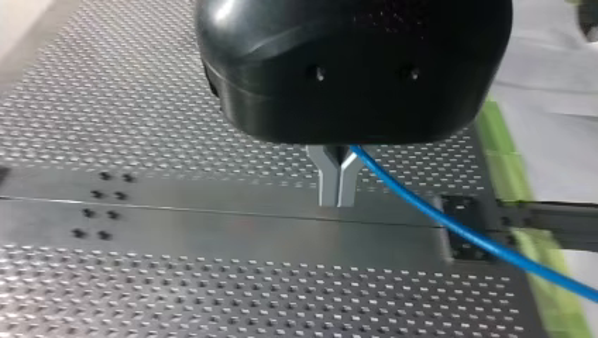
sensor-to-point at 41,107 distance	26 inches
estimated depth of the point at 463,289	20 inches
the point at 222,282 camera range	19 inches
